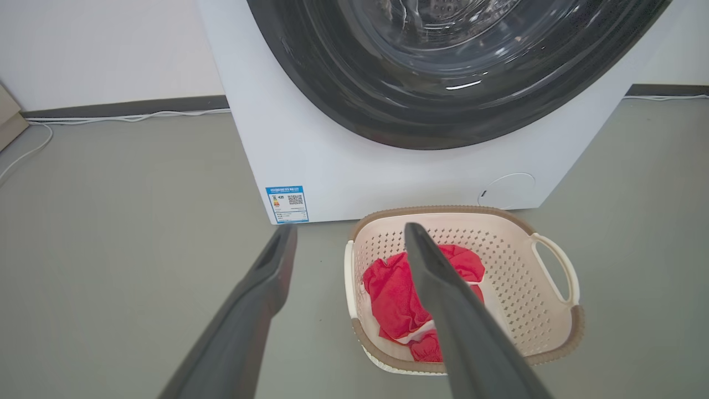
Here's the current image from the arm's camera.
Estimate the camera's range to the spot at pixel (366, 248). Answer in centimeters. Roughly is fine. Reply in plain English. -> It's roughly 45 cm from the lens.
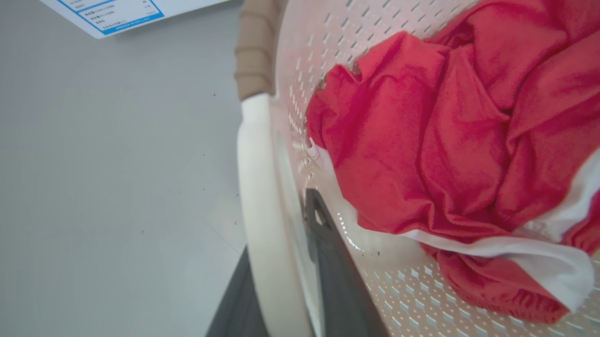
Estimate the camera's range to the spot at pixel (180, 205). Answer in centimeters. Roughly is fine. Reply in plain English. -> It's roughly 20 cm from the lens.
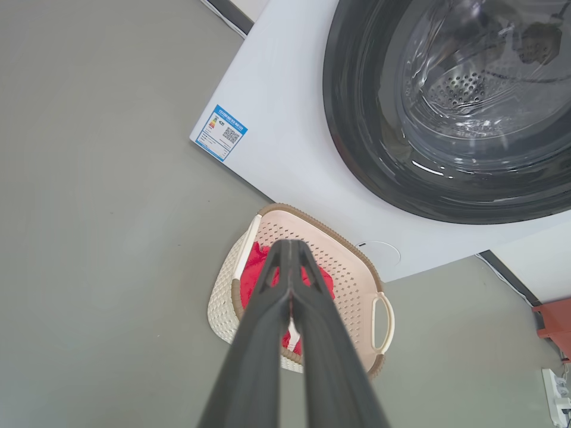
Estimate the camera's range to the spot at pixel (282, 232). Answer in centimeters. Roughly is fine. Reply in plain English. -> It's roughly 55 cm from the lens.
